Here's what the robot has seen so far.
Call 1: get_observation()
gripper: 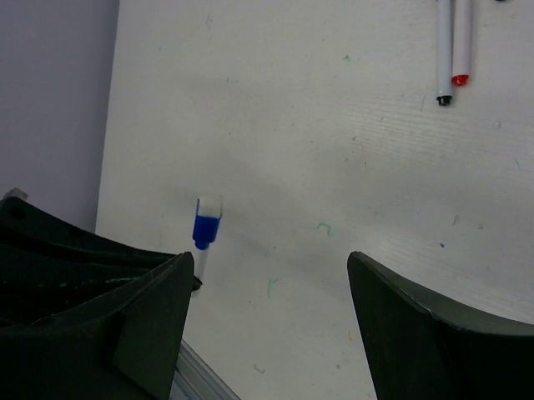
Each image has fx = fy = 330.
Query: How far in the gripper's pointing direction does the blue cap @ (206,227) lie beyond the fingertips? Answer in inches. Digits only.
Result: 0.6
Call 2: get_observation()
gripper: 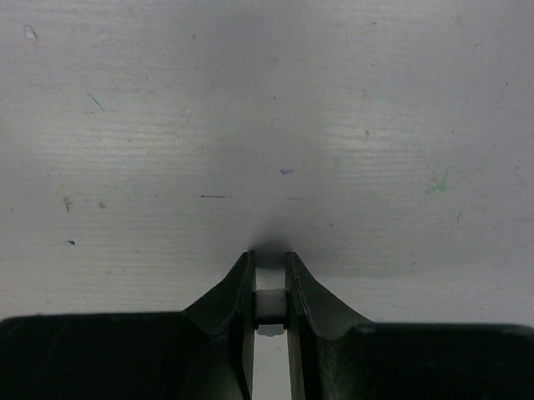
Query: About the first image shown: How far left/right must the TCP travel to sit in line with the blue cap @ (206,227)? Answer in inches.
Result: 1.3 left
